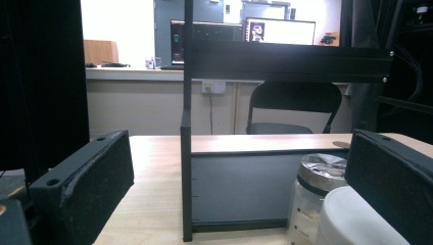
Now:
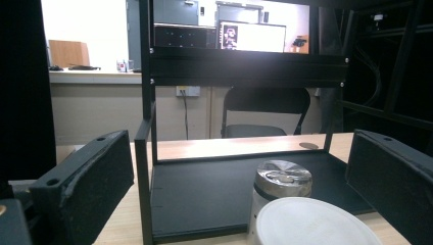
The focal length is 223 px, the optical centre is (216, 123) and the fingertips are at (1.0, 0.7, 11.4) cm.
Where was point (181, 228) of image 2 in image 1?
[218, 218]
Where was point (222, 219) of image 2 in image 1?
[258, 213]
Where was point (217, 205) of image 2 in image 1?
[252, 198]
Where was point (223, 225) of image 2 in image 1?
[259, 218]
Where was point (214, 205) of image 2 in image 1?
[250, 198]
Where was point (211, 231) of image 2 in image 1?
[249, 223]
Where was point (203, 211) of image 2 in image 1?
[239, 204]
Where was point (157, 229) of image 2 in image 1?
[196, 217]
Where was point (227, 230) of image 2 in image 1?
[265, 223]
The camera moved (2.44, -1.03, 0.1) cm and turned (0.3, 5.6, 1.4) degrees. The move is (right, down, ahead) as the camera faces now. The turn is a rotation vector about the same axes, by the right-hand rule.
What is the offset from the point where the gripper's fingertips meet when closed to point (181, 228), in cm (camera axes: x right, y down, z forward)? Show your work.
In image 1: (218, 218)
Lens distortion: small, but there's too little parallax to triangulate reliably
Depth ≈ 29.5 cm
Right of the camera = (x − centre x) × depth ÷ focal length = (181 − 216) × 29.5 ÷ 223 = -4.6 cm
Down from the camera = (y − centre y) × depth ÷ focal length = (228 − 123) × 29.5 ÷ 223 = 13.9 cm
From the fingertips = (right, down, depth) − fingertips = (-4.6, 13.9, 29.5) − (1.0, 0.7, 11.4) = (-5.6, 13.2, 18.1) cm
Is that point where the fingertips would close? no
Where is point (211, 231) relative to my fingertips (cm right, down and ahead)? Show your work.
In image 1: (249, 223)
Lens distortion: small
Corrected for the turn = (249, 223) rotated by (-0.3, -5.6, -1.4) degrees = (229, 223)
Parallax in x = 229 − 211 = 18 px
Pixels from centre = 229 − 216 = 13 px
Depth = (focal length × move right − pixels from centre × move ahead) ÷ parallax = (223 × 2.44 − 13 × 0.1) ÷ 18 = (544.12 − 1.3) ÷ 18 = 542.82 ÷ 18 = 30.2 cm
Right of the camera = (x − centre x) × depth ÷ focal length = (211 − 216) × 30.2 ÷ 223 = -0.7 cm
Down from the camera = (y − centre y) × depth ÷ focal length = (231 − 123) × 30.2 ÷ 223 = 14.6 cm
From the fingertips = (right, down, depth) − fingertips = (-0.7, 14.6, 30.2) − (1.0, 0.7, 11.4) = (-1.7, 13.9, 18.8) cm
Is that point where the fingertips would close? no
